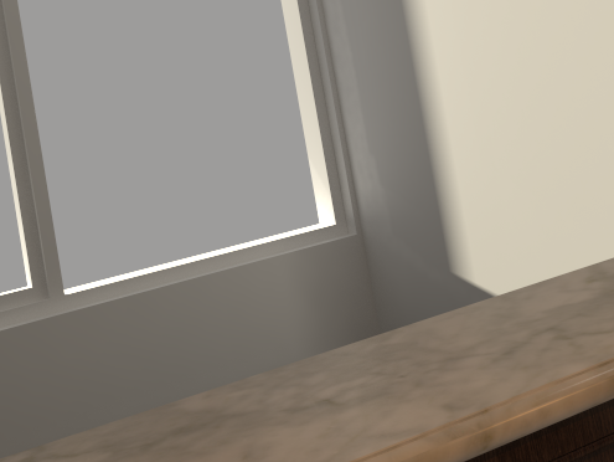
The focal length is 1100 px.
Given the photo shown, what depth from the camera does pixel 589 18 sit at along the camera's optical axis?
3.98 meters

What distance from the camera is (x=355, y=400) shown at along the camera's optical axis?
1012 mm

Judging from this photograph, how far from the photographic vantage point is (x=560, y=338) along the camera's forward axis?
1.09 m

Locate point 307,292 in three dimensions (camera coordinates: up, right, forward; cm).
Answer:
(-29, 0, 545)

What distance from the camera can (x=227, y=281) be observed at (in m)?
5.22

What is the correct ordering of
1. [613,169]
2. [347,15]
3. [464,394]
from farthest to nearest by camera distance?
[347,15]
[613,169]
[464,394]

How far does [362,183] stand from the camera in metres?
5.50

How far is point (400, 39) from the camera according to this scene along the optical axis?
4.98m

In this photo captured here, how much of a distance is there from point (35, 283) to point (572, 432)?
4.09 metres

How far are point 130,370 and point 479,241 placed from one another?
162 centimetres

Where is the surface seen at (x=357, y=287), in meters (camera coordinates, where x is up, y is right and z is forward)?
(-0.27, 0.25, 5.60)

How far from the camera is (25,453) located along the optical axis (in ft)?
3.37

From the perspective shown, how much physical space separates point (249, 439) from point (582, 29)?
3375mm

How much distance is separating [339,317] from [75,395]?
1373 mm

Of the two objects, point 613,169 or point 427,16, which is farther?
point 427,16

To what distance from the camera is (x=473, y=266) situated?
491 cm

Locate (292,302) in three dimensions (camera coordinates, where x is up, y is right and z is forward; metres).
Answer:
(-0.33, -0.07, 5.40)

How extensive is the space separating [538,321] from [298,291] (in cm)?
426

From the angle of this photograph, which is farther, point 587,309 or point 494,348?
point 587,309

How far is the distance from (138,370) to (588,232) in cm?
204

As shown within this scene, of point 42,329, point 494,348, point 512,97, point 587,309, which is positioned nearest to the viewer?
point 494,348

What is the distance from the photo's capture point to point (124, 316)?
4.95 m

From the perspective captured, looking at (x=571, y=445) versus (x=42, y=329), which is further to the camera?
(x=42, y=329)
